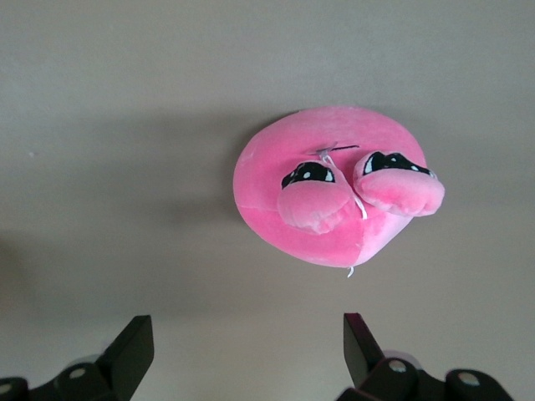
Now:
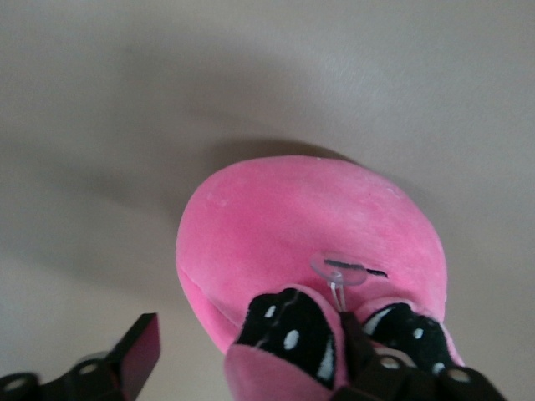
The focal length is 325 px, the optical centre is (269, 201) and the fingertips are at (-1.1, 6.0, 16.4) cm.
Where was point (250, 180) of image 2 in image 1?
[262, 136]
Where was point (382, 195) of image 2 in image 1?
[345, 112]
